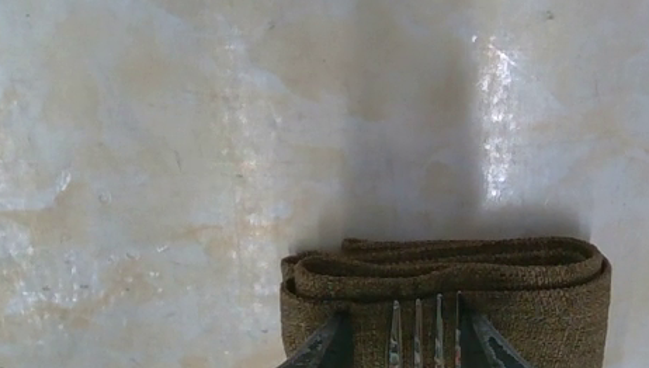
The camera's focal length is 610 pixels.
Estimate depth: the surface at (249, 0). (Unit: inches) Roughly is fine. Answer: 6
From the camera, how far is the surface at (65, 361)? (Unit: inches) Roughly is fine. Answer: 7
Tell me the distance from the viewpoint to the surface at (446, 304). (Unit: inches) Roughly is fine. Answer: 6
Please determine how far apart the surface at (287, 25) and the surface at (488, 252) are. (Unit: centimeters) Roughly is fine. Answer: 7
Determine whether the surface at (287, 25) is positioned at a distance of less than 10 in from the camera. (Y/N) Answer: Y
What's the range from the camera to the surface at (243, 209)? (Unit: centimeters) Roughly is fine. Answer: 16
